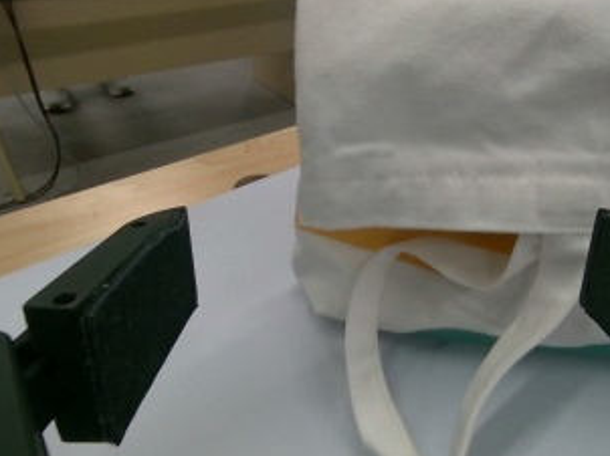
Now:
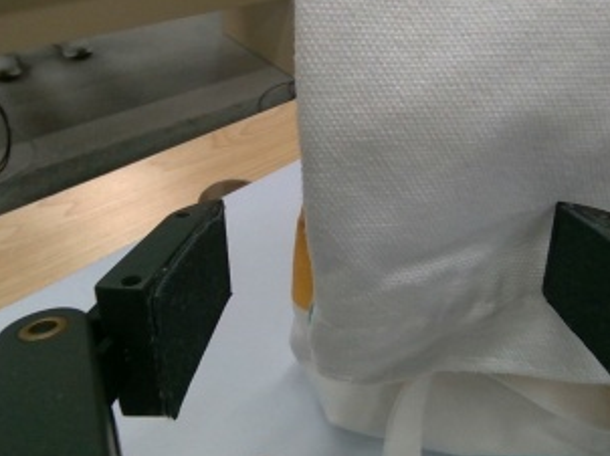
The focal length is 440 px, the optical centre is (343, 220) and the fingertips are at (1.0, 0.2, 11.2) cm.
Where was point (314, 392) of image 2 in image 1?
[306, 298]
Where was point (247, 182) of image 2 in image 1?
[263, 176]
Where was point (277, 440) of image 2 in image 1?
[272, 346]
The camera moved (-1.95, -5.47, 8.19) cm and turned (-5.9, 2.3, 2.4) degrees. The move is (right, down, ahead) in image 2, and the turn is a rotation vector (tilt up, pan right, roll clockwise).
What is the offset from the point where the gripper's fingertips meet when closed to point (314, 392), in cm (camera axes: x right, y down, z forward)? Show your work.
Match in image 1: (306, 298)
Lens distortion: small
Without the rotation = (306, 298) rotated by (5.9, -2.3, -2.4) degrees = (291, 254)
Shift in y = 254 − 392 = -138 px
Pixels from centre = 254 − 220 = 34 px
Depth = (focal length × move down − pixels from centre × move ahead) / shift = (440 × (-5.47) − 34 × 8.19) / (-138) = (-2406.8 − 278.46) / (-138) = -2685.26 / (-138) = 19.5 cm
Right of the camera = (x − centre x) × depth / focal length = (314 − 343) × 19.5 / 440 = -1.3 cm
Down from the camera = (y − centre y) × depth / focal length = (392 − 220) × 19.5 / 440 = 7.6 cm
Offset = (right, down, depth) − fingertips = (-1.3, 7.6, 19.5) − (1.0, 0.2, 11.2) = (-2.3, 7.4, 8.3) cm
Is that point where the fingertips would close? no
